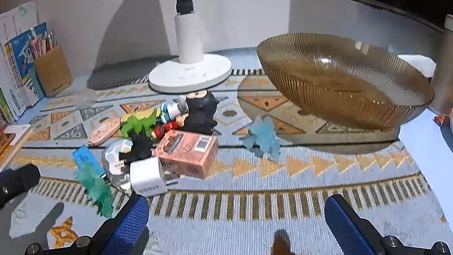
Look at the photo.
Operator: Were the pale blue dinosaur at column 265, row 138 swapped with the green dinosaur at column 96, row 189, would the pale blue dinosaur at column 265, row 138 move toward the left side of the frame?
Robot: yes
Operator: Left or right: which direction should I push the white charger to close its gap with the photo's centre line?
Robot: right
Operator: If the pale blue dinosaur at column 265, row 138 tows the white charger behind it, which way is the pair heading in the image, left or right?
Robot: right
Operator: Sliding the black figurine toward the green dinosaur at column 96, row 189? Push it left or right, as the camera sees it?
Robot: left
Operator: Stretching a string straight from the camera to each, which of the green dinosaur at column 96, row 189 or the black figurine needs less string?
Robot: the green dinosaur
